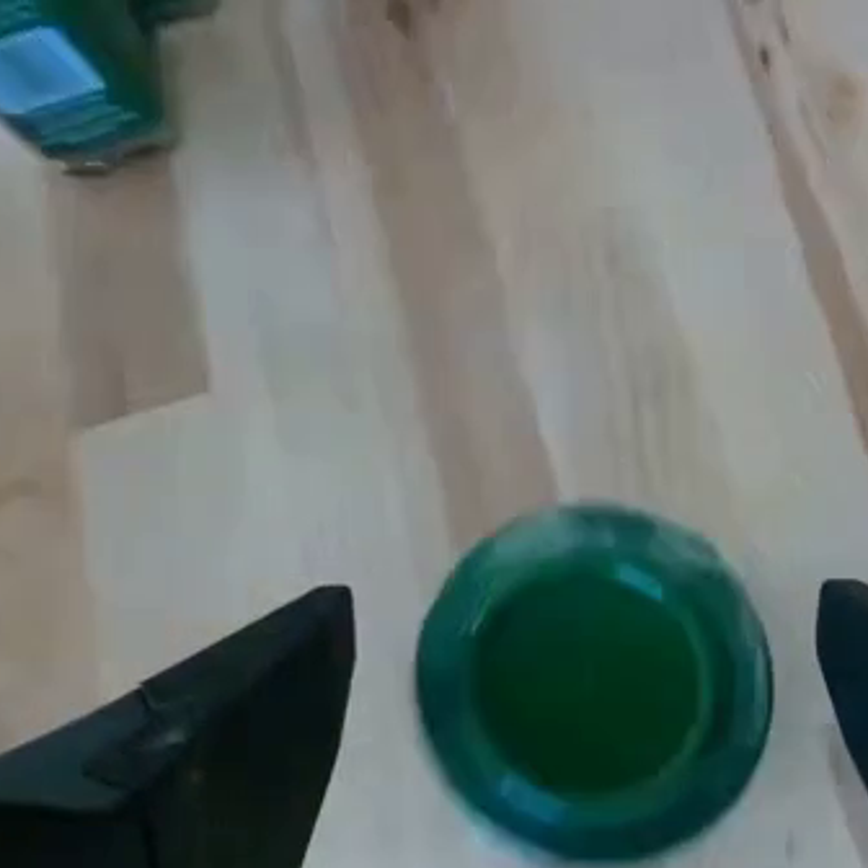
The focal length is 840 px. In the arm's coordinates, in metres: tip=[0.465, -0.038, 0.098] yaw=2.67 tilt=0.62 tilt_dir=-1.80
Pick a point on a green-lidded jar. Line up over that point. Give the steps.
Green-lidded jar: pixel (590, 649)
Spot straight below the gripper: (578, 618)
Gap right in the picture ≈ 0.002 m
Gap up in the picture ≈ -0.004 m
Picture right, in the arm's axes = (cos(yaw), sin(yaw)) = (cos(2.67), sin(2.67)) = (-0.891, 0.454)
Picture up, in the arm's axes = (-sin(yaw), cos(yaw)) = (-0.454, -0.891)
Move = gap right × picture right + gap up × picture up = 0.002 × (-0.891, 0.454) + (-0.004) × (-0.454, -0.891) = (0.000, 0.004) m
Target = tip + move = (0.465, -0.038) + (0.000, 0.004) = (0.465, -0.034) m
Length of the move = √(0.000² + 0.004²) = 0.004 m
Lined up before the move (within 0.02 m)? 0.004 < 0.02, so yes
